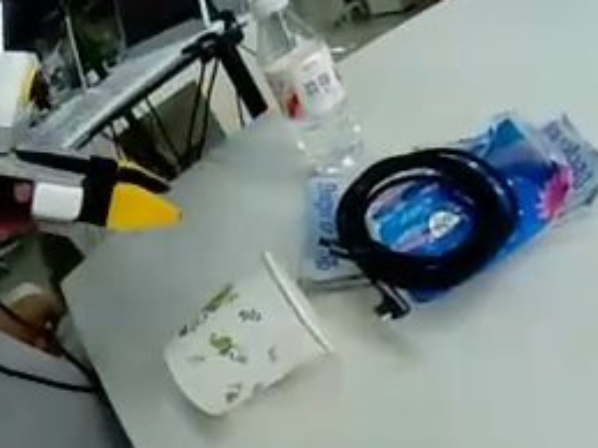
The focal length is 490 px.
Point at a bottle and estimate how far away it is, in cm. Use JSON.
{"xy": [294, 56], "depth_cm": 36.6}
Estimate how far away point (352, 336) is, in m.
0.285
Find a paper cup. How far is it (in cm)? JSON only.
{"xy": [252, 333], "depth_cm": 24.4}
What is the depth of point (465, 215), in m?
0.294
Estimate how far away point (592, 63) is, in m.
0.432
